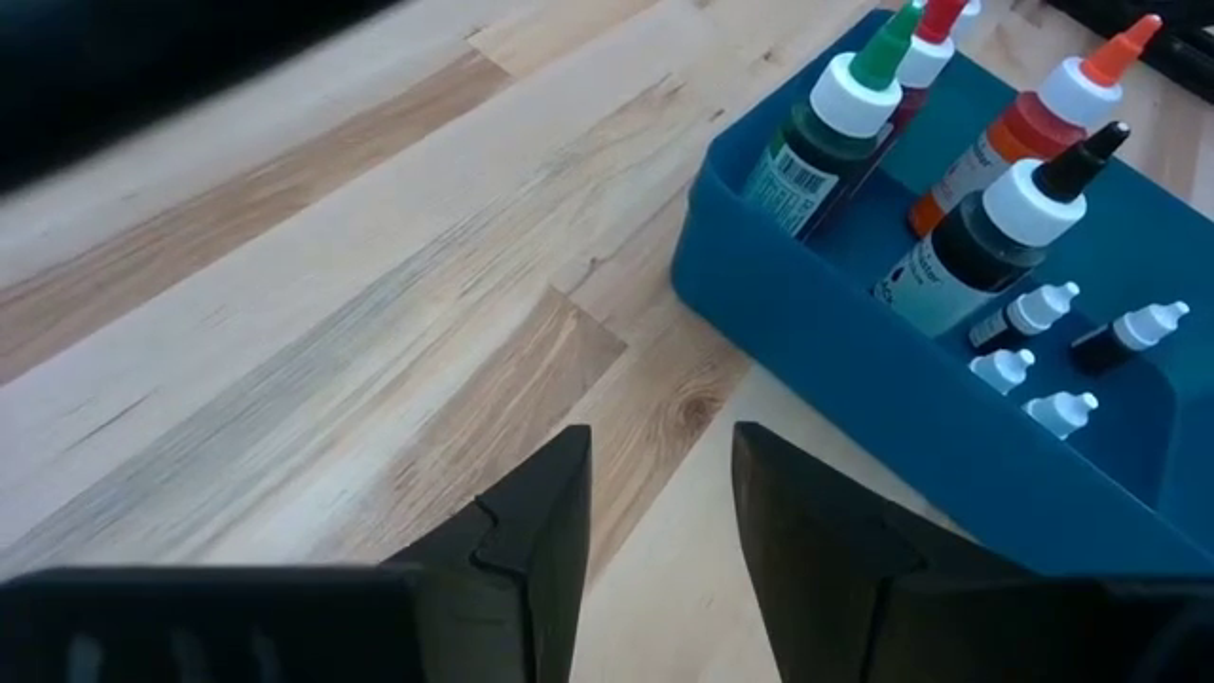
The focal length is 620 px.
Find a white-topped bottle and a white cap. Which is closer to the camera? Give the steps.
White-topped bottle: at (1038, 306), depth ~ 26.9 cm
White cap: at (854, 107), depth ~ 20.9 cm
Depths: 20.9 < 26.9
Answer: white cap
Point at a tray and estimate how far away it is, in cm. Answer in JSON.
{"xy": [1089, 503], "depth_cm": 20.5}
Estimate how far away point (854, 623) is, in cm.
6.3
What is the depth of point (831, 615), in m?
0.068
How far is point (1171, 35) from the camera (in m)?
0.524
